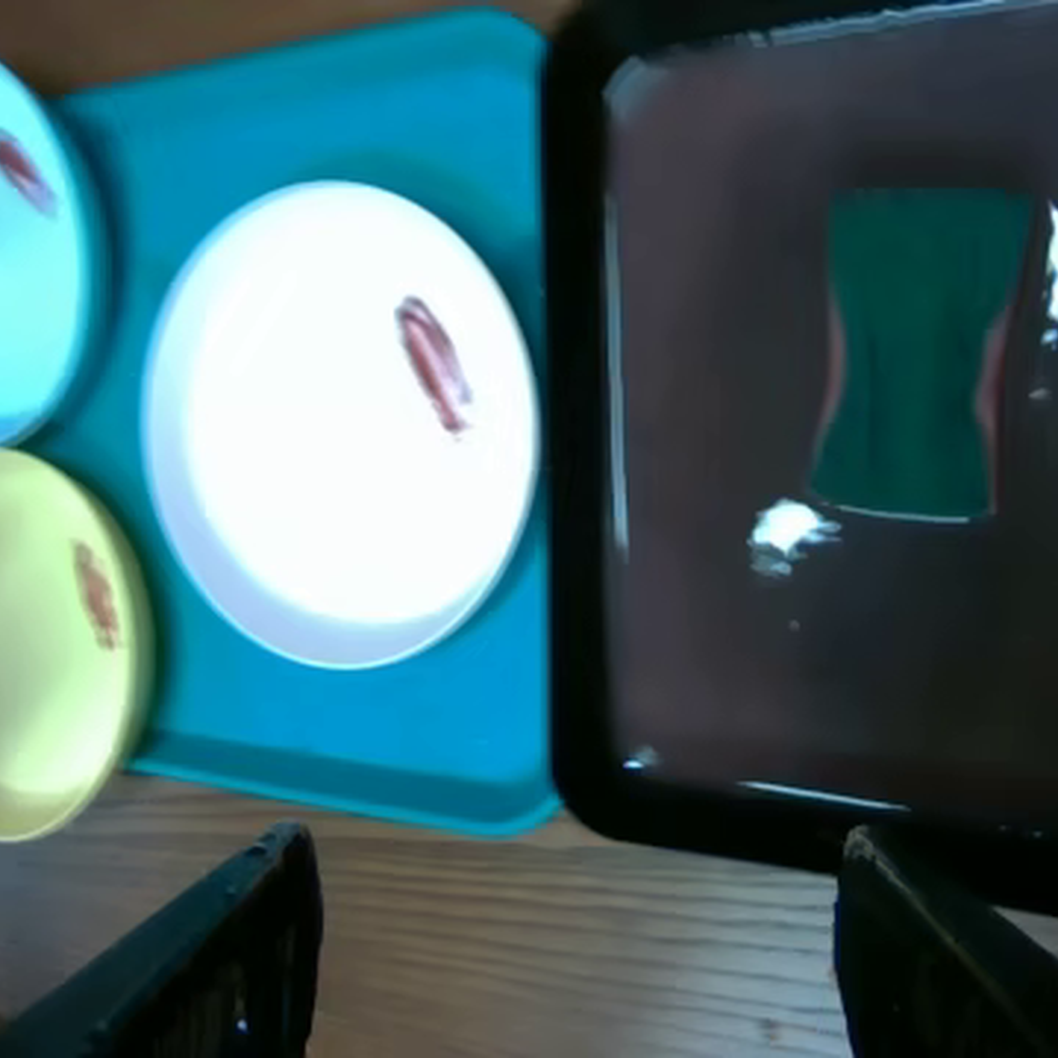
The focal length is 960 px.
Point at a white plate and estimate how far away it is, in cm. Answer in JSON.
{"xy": [342, 471], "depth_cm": 38.6}
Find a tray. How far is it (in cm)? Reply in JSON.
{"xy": [389, 104], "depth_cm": 36.7}
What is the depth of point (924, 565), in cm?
30.1
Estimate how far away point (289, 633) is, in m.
0.390
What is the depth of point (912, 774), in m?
0.307
